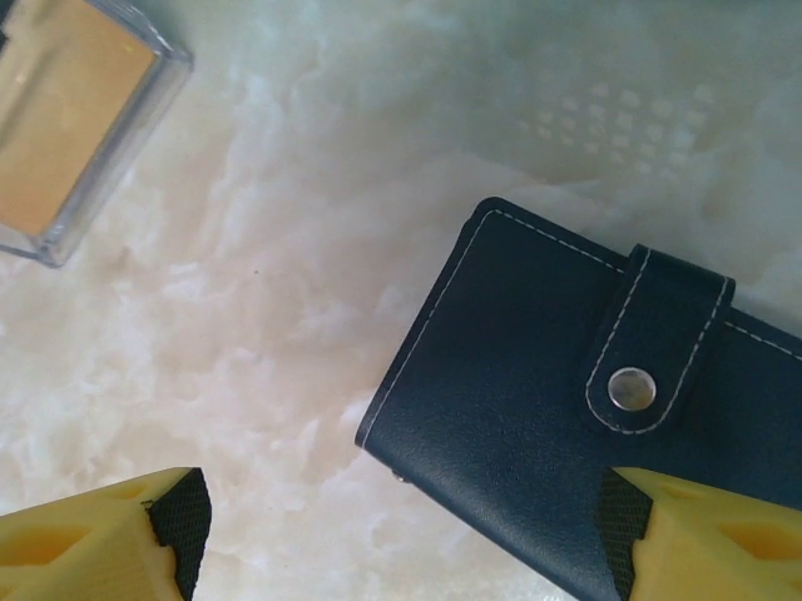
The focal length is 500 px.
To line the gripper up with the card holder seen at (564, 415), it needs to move 0.038 m to the right.
